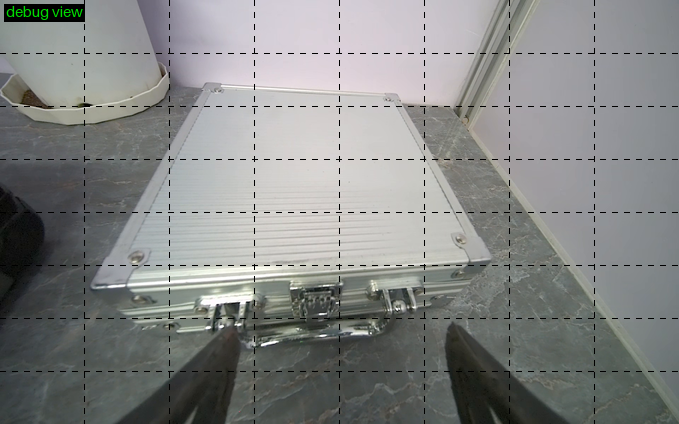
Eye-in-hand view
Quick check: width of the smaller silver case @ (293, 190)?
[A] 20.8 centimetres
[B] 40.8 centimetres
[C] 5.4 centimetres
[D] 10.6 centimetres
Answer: [A]
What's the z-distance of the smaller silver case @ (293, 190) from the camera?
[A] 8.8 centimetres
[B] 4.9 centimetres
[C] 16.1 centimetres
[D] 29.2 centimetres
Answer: [C]
